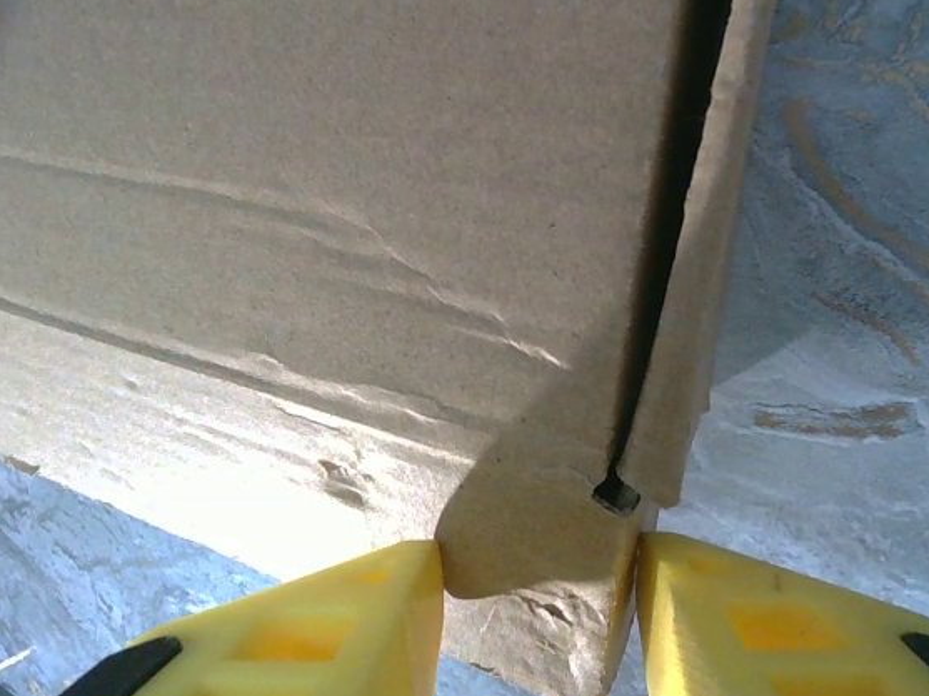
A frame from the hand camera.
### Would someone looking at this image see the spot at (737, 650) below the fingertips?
yes

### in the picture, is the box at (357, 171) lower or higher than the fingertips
higher

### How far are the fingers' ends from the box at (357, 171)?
6.3 centimeters

